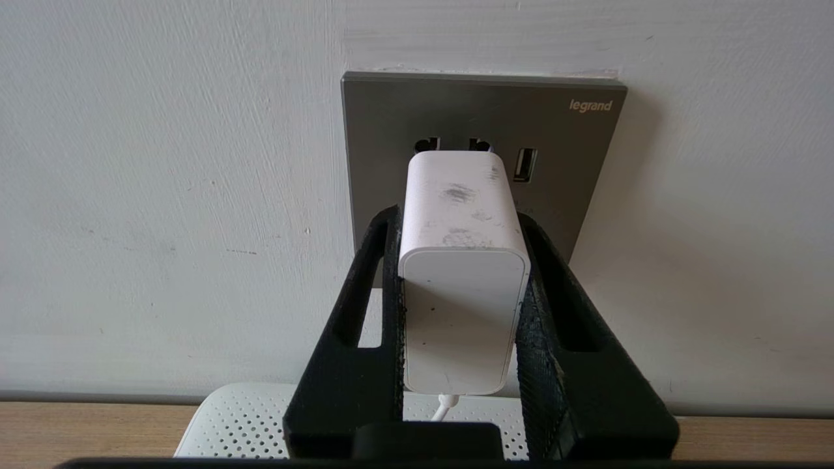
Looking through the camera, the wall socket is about 0.13m away.
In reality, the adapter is 0.03m wide.
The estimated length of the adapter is 0.07m.
